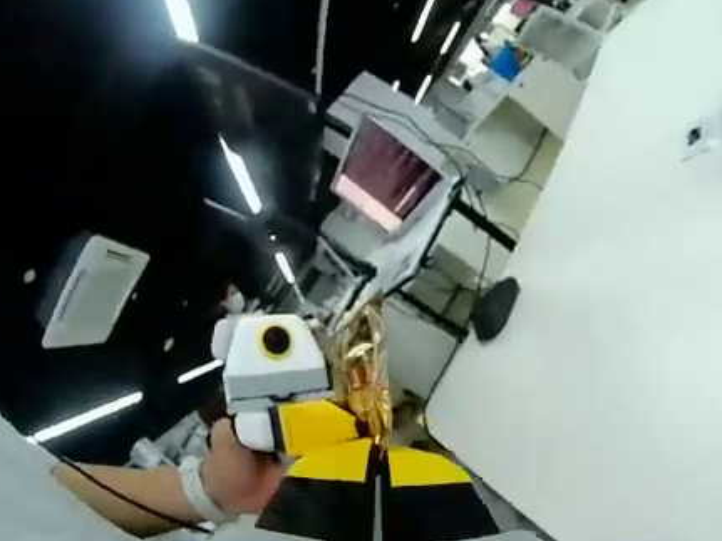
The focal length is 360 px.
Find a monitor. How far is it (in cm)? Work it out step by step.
Pixel: (384, 178)
Opposite edges: (347, 149), (417, 206)
Size in pixels = √((417 - 347)² + (206 - 149)²) = 90 px
Real size ≈ 21.5 cm
Distance from the camera = focal length · real size / size in pixels = 360 · 21.5 / 90 = 86.0 cm
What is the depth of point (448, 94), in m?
4.812
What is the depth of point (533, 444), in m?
0.251
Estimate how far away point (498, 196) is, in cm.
362.8
